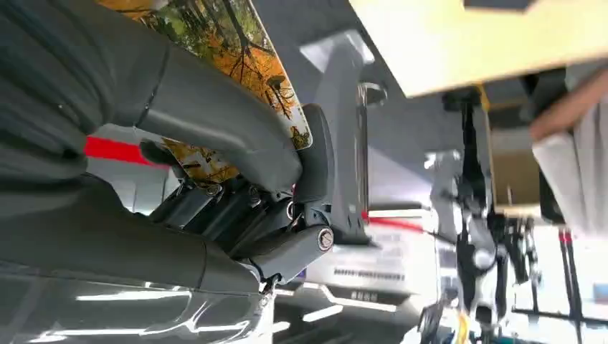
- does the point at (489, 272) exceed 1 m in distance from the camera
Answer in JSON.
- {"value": true}
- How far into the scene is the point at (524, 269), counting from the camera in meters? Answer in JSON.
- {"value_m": 3.49}
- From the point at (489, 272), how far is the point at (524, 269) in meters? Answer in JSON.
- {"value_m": 2.49}
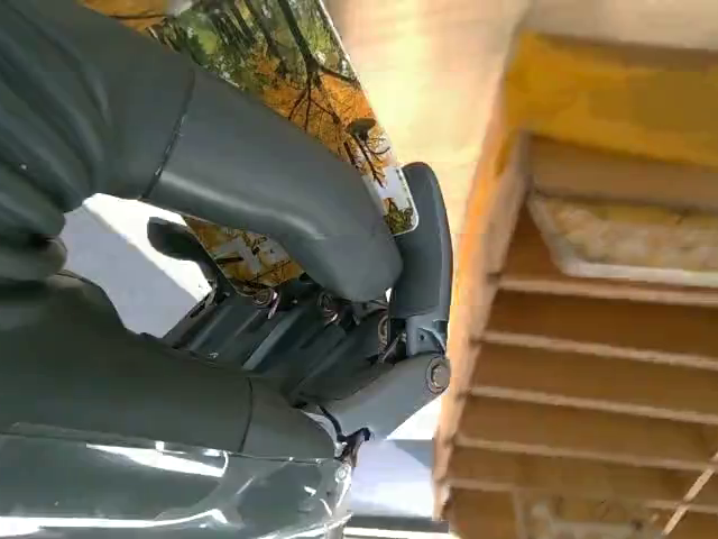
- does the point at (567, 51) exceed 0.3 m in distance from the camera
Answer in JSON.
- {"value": false}
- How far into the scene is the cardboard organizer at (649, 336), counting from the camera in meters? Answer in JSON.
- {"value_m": 0.16}
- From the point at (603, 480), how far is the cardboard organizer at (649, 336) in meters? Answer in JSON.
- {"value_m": 0.08}
